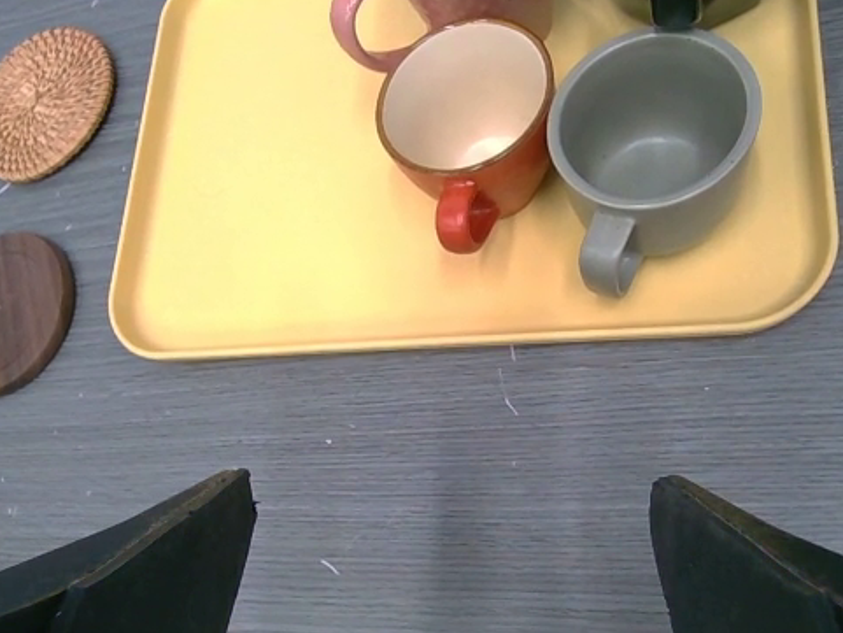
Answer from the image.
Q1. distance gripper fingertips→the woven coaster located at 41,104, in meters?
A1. 0.377 meters.

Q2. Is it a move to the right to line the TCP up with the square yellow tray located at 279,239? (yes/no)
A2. No.

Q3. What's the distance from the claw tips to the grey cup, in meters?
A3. 0.181 meters.

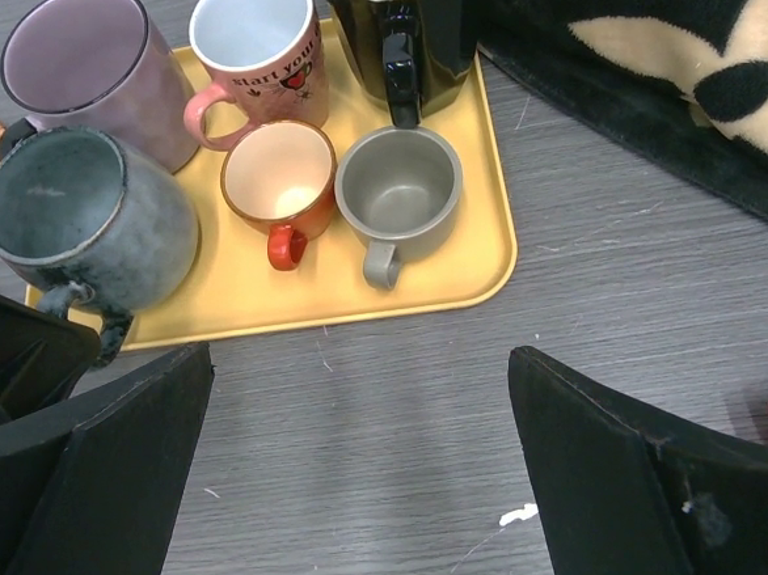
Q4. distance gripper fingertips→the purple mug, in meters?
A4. 0.298 meters.

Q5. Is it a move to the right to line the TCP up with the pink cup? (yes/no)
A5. No.

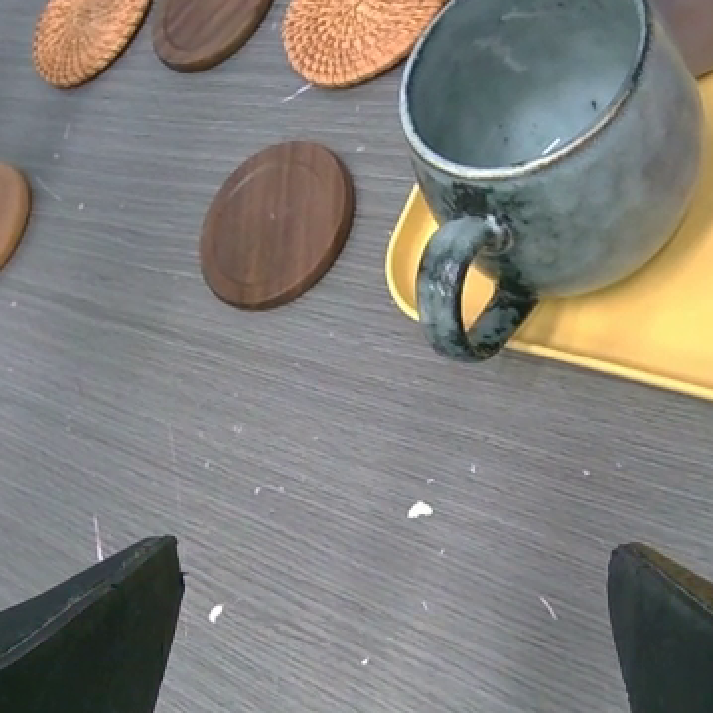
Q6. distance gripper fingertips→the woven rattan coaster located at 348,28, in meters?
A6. 0.343 meters.

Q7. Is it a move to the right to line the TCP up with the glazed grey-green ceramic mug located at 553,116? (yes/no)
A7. Yes.

